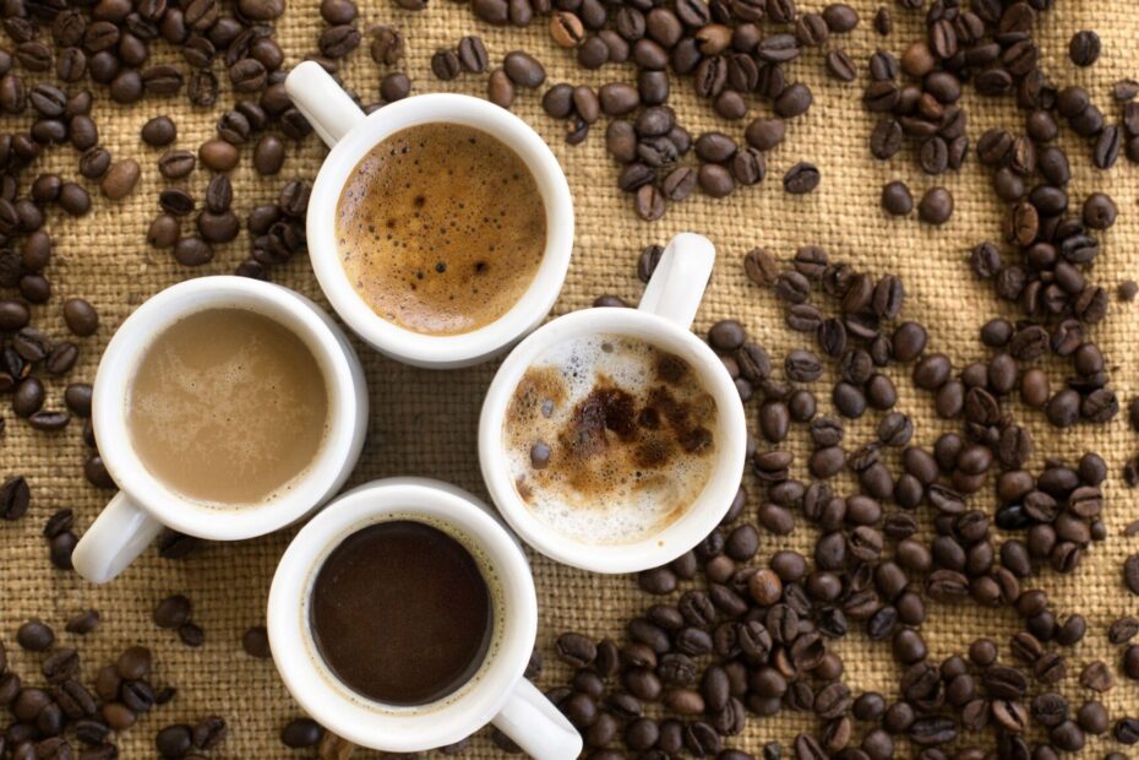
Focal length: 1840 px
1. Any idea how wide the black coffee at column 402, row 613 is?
Somewhere near 4.9 centimeters.
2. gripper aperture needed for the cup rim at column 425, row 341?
Somewhere near 7.0 centimeters.
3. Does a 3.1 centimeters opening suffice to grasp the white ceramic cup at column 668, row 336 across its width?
no
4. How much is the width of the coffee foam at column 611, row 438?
5.6 centimeters, roughly.
